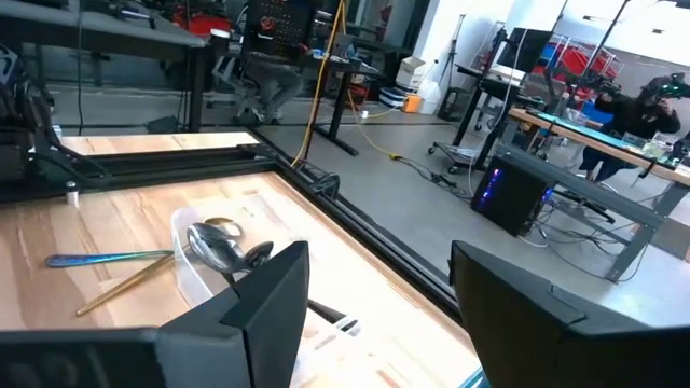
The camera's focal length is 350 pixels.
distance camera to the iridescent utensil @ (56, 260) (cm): 35.2
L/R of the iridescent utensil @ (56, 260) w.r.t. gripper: left
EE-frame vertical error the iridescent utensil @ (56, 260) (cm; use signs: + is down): +13.2
